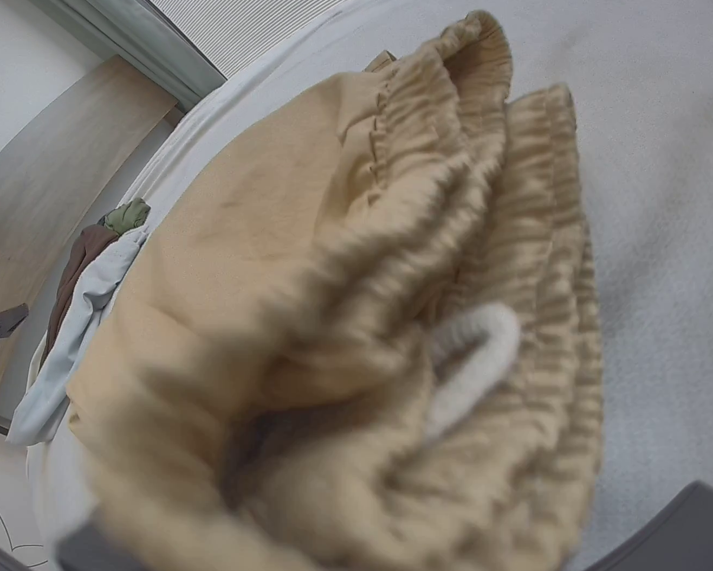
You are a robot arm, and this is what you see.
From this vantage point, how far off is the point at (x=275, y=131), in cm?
Roughly 19.2 centimetres from the viewpoint.
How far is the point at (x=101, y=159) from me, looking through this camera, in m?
0.696 metres or so.
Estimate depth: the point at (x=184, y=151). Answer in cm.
It's about 47.3 centimetres away.
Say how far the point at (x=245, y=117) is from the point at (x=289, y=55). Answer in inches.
10.1 inches or so.
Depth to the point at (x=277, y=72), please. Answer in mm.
413 millimetres from the camera.
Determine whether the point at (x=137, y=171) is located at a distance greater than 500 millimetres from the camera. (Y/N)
Y
